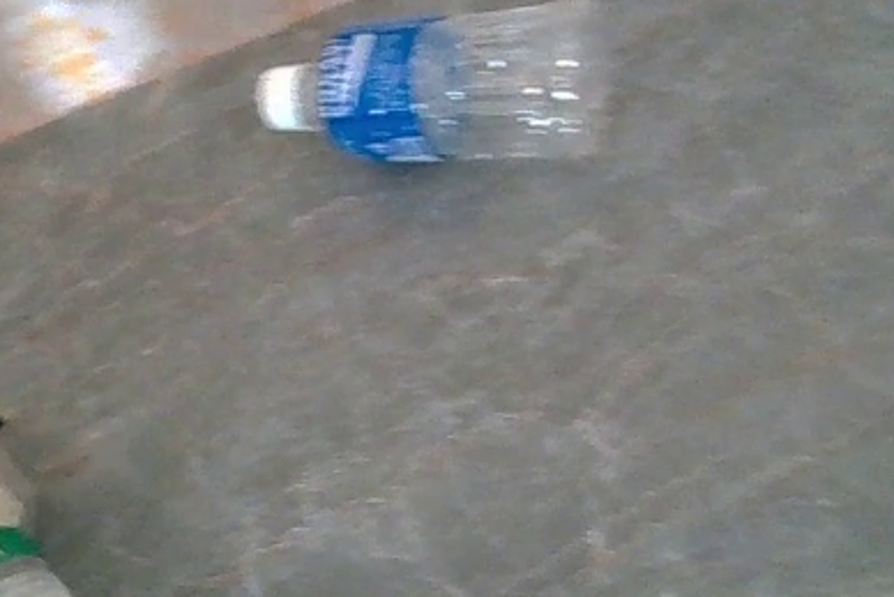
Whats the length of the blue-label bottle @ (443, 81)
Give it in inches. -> 6
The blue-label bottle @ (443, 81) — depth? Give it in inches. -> 15
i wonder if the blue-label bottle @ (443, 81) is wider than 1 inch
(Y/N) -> Y
